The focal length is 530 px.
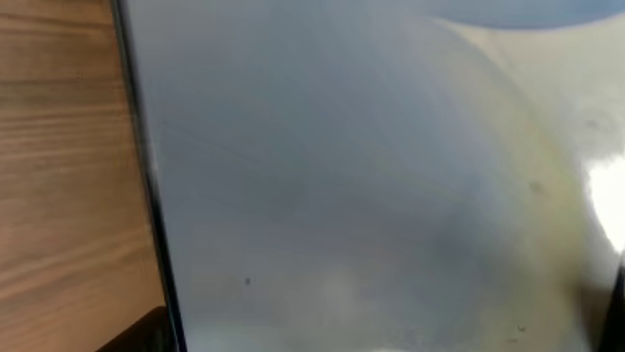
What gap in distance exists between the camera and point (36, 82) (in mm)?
190

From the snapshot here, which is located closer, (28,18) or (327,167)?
(327,167)

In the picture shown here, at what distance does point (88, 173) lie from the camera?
231mm

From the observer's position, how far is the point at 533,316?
0.290 feet

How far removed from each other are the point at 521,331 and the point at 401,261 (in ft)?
0.087

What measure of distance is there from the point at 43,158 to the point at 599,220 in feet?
0.657

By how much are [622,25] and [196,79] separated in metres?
0.057

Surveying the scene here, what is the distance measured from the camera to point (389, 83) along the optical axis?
70mm

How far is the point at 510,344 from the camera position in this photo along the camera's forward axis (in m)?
0.092

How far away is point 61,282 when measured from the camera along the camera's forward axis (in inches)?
10.59

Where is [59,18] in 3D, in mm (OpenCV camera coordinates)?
(-81, -51, 178)

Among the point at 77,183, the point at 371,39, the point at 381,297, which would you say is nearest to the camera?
the point at 371,39

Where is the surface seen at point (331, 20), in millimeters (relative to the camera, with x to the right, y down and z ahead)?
(2, -20, 67)

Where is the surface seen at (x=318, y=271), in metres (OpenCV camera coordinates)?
(0.001, 0.015, 0.087)

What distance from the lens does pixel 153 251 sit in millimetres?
295

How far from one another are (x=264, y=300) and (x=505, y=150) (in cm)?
4.6

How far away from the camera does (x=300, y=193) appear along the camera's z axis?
0.262 feet

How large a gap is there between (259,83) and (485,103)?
31 mm

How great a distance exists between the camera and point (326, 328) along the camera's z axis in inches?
3.68

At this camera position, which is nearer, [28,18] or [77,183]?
[28,18]

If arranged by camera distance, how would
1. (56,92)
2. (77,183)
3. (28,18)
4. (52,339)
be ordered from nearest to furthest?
(28,18)
(56,92)
(77,183)
(52,339)

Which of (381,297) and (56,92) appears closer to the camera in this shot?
(381,297)

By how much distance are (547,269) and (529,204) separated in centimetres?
1.3
